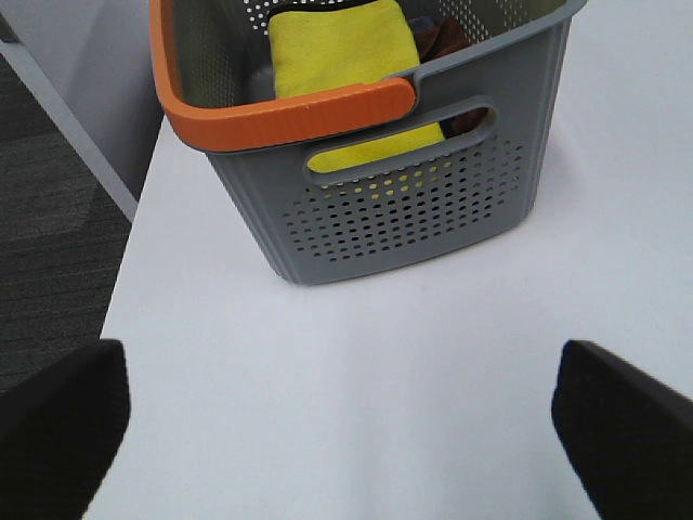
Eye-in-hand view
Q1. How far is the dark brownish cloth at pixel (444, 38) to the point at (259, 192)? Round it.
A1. 0.28 m

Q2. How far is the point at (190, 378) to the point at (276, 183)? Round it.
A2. 0.18 m

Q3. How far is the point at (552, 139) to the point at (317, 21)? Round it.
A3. 0.25 m

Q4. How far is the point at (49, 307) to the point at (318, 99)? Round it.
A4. 1.49 m

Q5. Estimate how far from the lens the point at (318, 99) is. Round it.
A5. 0.27 m

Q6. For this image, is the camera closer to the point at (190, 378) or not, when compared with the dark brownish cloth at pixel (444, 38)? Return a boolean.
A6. true

